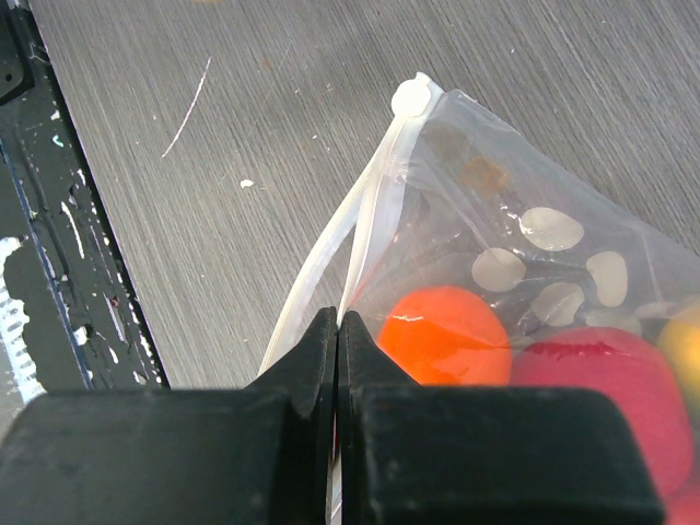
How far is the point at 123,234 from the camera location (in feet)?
1.062

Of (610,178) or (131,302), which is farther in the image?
(131,302)

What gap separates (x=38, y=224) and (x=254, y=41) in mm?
225

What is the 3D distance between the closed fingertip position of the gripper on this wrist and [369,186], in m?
0.144

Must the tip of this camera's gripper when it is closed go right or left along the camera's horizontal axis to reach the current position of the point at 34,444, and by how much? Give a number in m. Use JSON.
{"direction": "left", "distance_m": 0.021}

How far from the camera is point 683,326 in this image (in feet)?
0.745

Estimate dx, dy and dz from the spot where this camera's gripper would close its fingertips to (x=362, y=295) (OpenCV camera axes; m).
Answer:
(0.014, 0.000, 0.125)

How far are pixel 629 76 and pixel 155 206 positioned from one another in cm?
31.6

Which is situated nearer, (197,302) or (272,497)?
(272,497)

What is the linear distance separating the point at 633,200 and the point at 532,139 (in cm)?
6.5

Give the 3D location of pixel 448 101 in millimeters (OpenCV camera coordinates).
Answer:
(64, -102, 263)

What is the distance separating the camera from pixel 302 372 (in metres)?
0.090

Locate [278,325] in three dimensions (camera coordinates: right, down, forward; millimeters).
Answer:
(-44, 39, 291)

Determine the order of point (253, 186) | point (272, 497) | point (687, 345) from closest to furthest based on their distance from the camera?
point (272, 497)
point (687, 345)
point (253, 186)

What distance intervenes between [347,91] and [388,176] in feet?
0.212

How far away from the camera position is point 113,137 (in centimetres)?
32.7

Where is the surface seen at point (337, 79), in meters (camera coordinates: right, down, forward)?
(-0.004, -0.124, 0.282)

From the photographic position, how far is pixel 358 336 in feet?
0.376

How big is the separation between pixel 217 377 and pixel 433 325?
0.156 m

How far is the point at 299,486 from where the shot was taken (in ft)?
0.192

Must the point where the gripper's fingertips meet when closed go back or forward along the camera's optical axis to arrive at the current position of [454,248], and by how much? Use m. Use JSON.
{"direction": "forward", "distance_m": 0.111}

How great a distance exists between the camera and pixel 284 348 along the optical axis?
0.290 metres

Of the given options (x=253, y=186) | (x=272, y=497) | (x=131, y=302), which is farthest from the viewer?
(x=131, y=302)

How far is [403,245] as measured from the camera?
26.8cm

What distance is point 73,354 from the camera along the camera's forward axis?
0.331 m

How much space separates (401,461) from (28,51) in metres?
0.452

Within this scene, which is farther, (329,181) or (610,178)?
(329,181)
